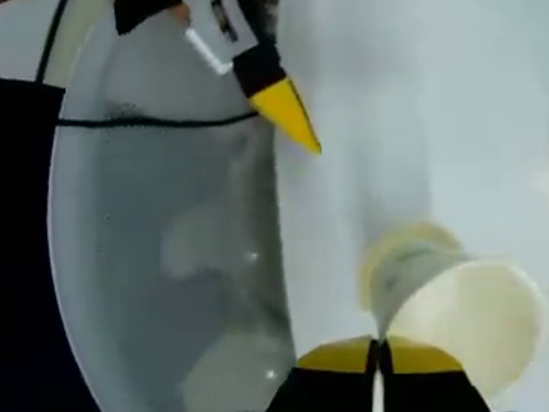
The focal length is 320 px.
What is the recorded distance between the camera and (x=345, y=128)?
0.28m

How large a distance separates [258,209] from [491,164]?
221 millimetres

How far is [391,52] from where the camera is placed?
0.860 ft

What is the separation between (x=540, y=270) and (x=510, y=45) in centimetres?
23.2

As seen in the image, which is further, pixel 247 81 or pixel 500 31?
pixel 500 31

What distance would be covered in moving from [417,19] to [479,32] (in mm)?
66

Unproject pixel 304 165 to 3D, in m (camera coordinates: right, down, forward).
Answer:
(0.026, -0.036, 0.285)

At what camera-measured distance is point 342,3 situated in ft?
0.90

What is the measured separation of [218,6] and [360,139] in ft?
0.57

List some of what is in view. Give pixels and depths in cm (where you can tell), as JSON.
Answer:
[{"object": "white paper cup", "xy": [468, 310]}, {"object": "white table", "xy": [511, 54], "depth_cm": 22.7}]

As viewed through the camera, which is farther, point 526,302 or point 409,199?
point 409,199

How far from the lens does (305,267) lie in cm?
28.6

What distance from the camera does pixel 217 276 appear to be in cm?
31.3

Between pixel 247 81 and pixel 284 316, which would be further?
pixel 284 316

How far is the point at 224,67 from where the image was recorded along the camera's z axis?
0.15 meters

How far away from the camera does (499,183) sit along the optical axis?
0.24 meters

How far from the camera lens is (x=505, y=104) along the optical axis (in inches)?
9.13

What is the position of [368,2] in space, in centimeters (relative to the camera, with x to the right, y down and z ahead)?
(8.0, -20.4, 26.7)
